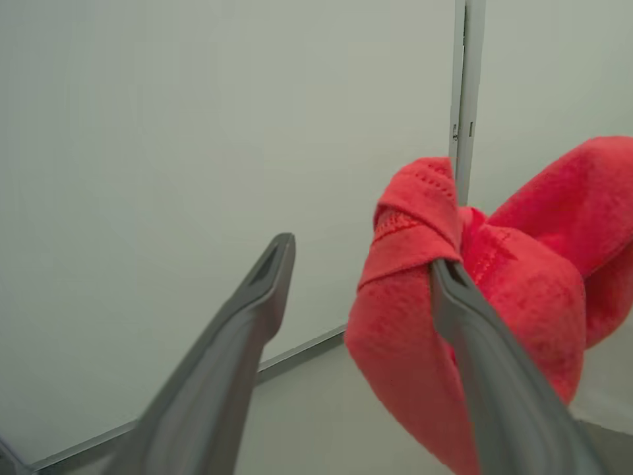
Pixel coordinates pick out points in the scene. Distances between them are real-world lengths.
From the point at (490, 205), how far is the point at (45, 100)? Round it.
That's roughly 37 inches.
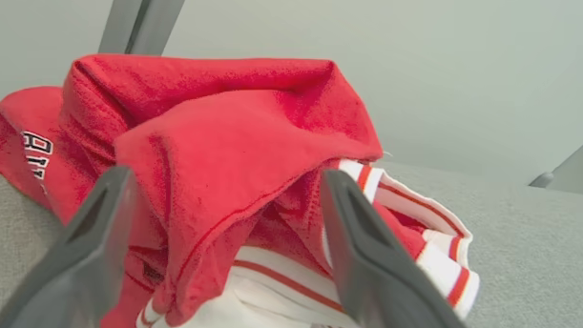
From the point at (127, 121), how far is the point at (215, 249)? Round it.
That's roughly 4 inches.
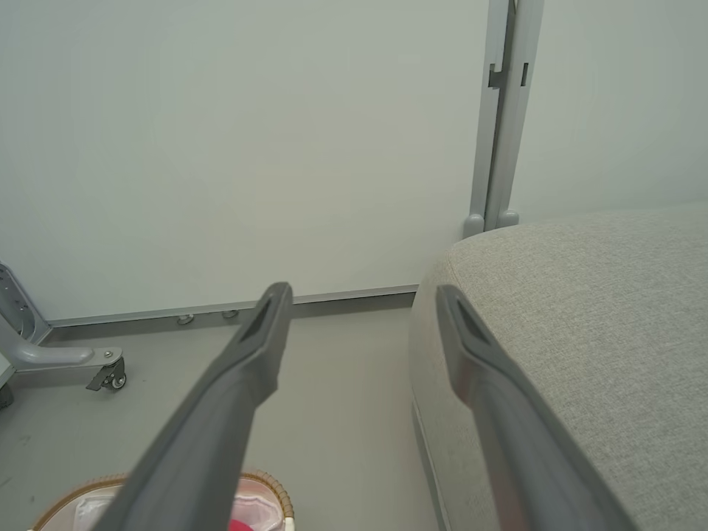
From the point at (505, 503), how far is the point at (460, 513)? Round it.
That's roughly 13 inches.
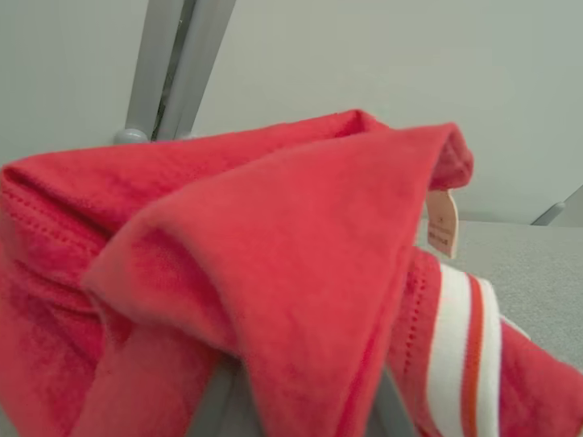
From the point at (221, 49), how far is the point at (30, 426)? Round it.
That's roughly 16 inches.
